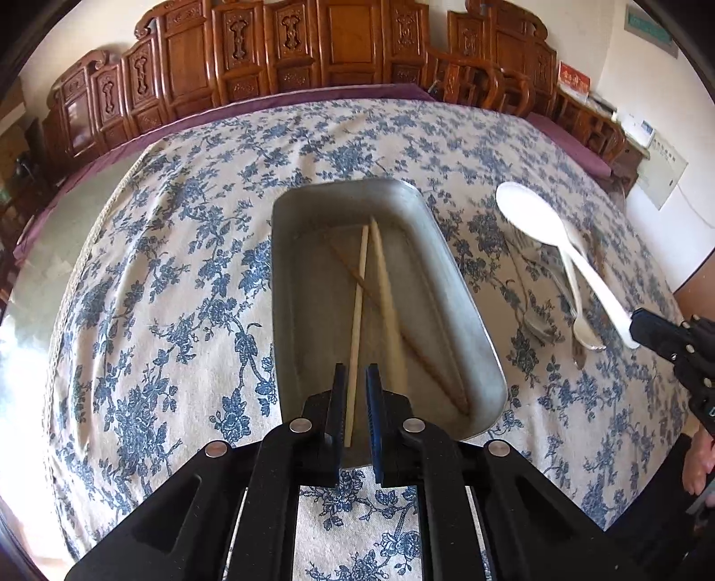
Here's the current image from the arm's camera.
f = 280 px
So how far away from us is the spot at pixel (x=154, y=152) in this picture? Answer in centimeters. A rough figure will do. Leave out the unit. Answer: 39
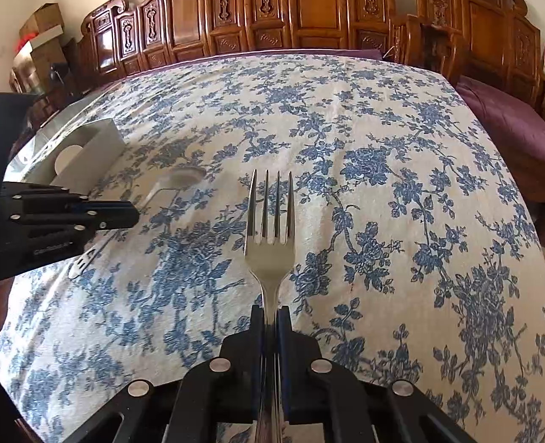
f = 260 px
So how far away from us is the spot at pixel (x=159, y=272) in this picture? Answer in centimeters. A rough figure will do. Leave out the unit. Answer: 19
